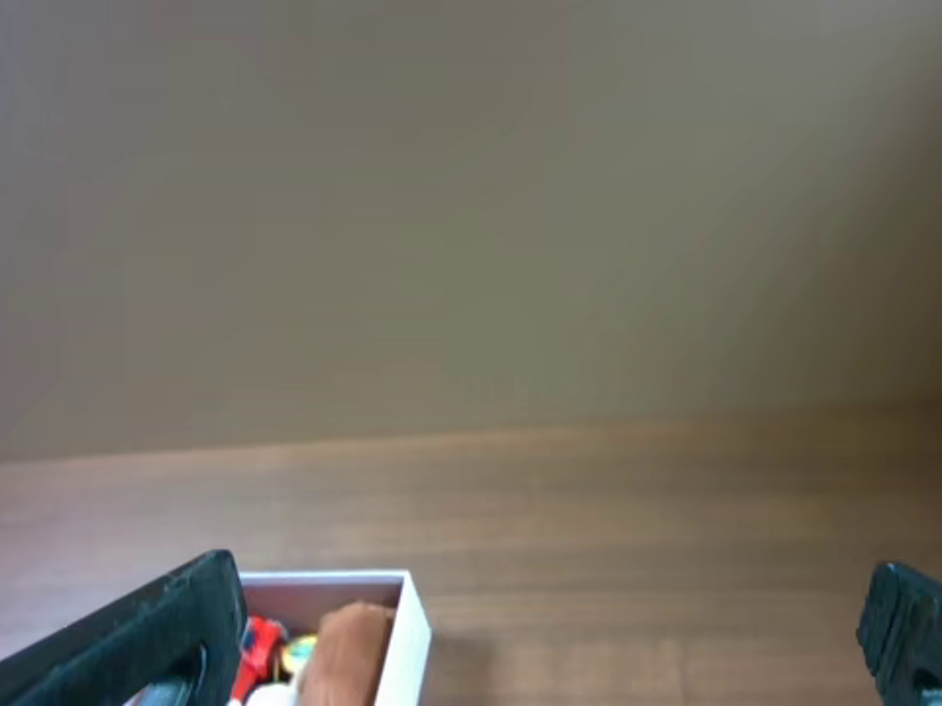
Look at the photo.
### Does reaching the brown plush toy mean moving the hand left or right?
Left

